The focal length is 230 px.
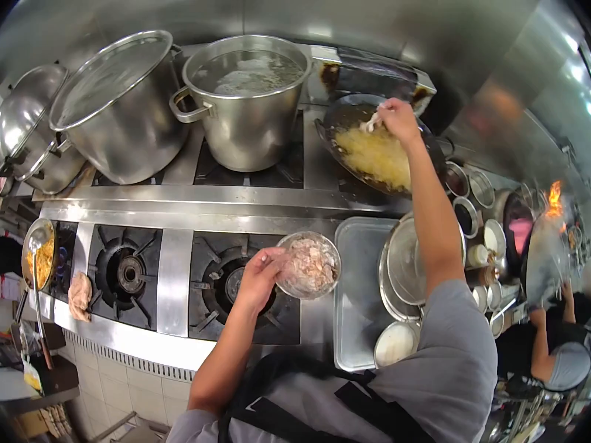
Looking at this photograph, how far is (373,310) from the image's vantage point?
59.0cm

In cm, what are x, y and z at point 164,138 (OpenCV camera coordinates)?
(-36.9, -23.2, 53.5)

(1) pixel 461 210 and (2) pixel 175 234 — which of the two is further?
(1) pixel 461 210

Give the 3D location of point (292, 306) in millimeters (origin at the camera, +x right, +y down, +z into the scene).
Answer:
(-7, 226, 581)

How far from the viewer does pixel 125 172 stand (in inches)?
21.22

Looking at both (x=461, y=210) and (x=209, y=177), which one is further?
(x=461, y=210)

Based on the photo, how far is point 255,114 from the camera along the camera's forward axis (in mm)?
436

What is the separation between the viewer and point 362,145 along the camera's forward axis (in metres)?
0.597

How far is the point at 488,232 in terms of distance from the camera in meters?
0.653

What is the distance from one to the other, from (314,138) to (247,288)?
1.575ft

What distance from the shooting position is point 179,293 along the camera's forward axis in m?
0.547

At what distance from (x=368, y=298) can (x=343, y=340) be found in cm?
14.2

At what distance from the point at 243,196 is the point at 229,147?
0.135m

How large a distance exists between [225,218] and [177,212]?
0.152m

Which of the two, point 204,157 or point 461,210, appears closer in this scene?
point 204,157

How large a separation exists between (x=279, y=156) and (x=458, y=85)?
0.738 m

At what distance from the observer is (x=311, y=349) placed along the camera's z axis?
0.544m

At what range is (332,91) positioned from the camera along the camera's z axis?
0.652 meters

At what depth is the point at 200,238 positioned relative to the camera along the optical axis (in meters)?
0.595

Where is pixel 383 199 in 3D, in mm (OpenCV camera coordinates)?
(265, -64, 645)

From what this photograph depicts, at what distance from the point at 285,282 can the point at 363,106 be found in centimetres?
58.9
